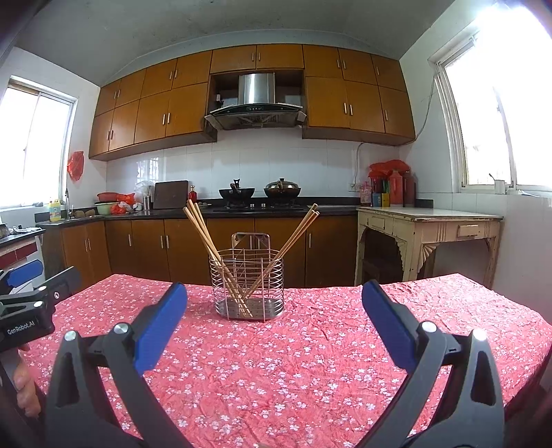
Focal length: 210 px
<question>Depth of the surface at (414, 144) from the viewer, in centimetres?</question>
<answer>168.3 cm.</answer>
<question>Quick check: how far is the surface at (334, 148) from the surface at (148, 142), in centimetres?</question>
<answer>188.9 cm.</answer>
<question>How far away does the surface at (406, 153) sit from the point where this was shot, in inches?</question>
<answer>73.2 in.</answer>
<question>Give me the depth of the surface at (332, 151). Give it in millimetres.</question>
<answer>2030 mm.</answer>
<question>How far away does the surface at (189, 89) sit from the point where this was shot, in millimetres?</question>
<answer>1609 mm.</answer>
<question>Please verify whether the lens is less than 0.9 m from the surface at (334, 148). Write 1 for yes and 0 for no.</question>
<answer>0</answer>
